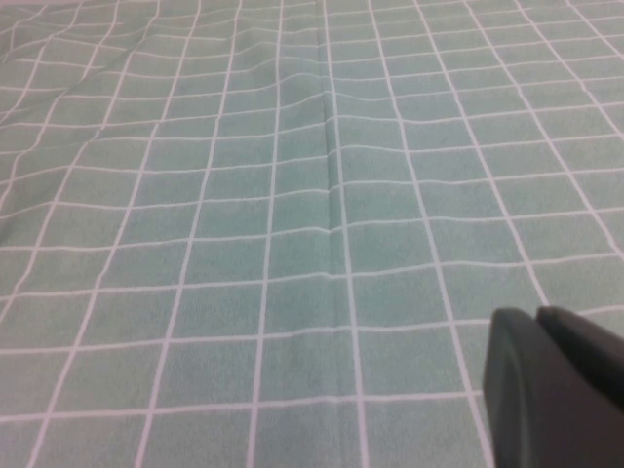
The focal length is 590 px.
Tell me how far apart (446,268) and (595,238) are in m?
0.08

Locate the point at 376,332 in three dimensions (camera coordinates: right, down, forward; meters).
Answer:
(0.035, 0.044, 0.281)

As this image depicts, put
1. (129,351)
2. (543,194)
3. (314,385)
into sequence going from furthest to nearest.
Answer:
1. (543,194)
2. (129,351)
3. (314,385)

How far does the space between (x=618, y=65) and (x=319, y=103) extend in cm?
23.2

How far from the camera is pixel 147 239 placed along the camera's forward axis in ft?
1.19

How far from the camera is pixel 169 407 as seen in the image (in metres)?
0.27

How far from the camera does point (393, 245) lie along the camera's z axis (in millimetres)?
328

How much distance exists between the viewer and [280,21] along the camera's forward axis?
22.87 inches

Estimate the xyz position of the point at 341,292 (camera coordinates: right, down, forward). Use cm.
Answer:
(2.0, 2.7, 30.6)

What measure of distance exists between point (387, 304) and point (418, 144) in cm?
15.0

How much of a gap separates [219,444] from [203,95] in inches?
12.82

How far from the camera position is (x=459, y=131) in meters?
0.41

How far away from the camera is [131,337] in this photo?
303mm

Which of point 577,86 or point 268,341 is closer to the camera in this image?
point 268,341

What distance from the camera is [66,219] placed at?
383mm

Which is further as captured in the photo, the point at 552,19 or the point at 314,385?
the point at 552,19

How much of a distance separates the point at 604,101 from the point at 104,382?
374 mm

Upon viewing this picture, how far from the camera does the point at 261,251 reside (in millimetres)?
341

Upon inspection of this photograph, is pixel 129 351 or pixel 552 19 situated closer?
pixel 129 351

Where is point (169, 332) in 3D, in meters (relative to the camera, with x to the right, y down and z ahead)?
(-0.069, 0.047, 0.302)

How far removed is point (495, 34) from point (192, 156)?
291mm

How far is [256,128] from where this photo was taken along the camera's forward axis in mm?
447

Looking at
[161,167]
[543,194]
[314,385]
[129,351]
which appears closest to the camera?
[314,385]
